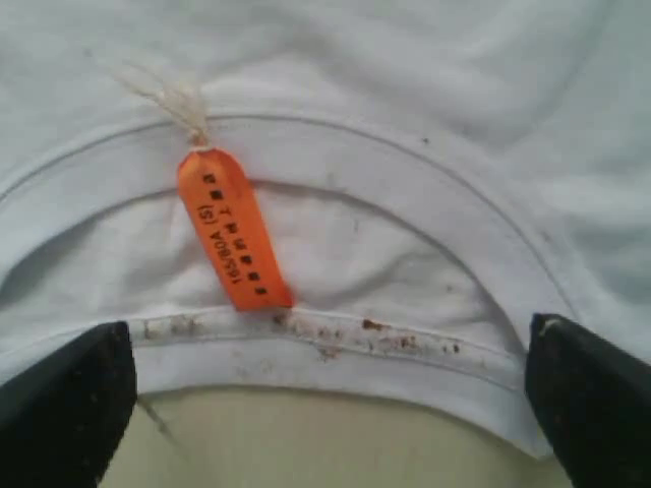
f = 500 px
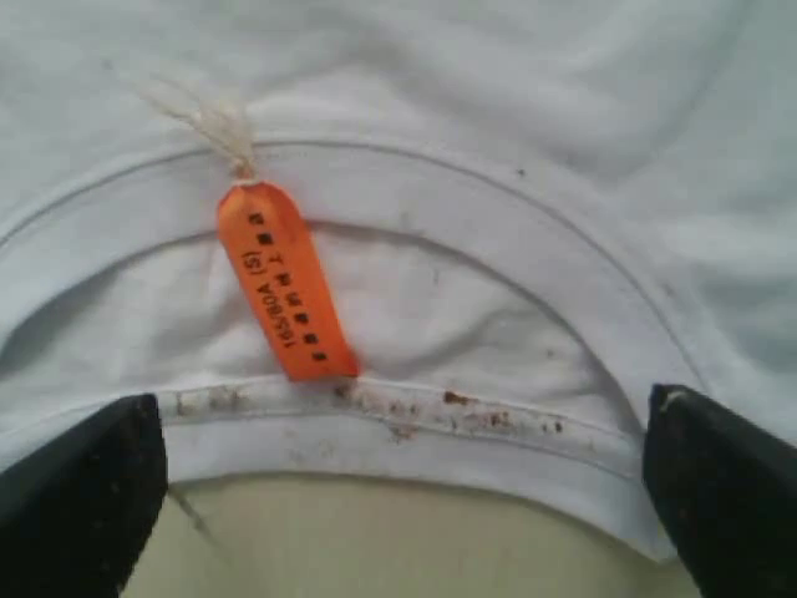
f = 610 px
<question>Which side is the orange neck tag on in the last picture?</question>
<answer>left</answer>
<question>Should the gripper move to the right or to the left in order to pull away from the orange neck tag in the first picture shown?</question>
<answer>right</answer>
